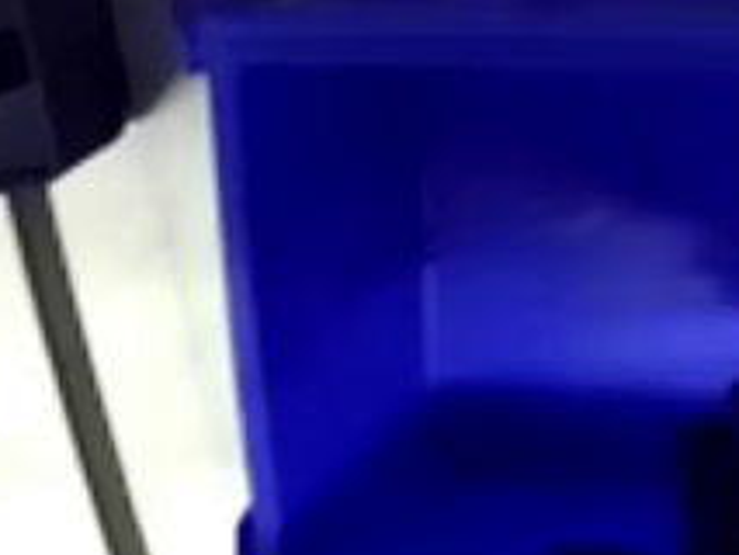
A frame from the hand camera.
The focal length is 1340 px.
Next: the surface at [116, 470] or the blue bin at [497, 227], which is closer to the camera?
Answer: blue bin at [497, 227]
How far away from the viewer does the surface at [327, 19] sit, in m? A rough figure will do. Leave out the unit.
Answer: 0.15
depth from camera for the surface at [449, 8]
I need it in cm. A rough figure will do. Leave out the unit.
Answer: 15
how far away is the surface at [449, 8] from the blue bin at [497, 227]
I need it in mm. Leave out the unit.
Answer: 73
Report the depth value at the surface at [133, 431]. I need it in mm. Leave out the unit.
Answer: 246
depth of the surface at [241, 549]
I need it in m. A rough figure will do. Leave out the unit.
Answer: 0.21
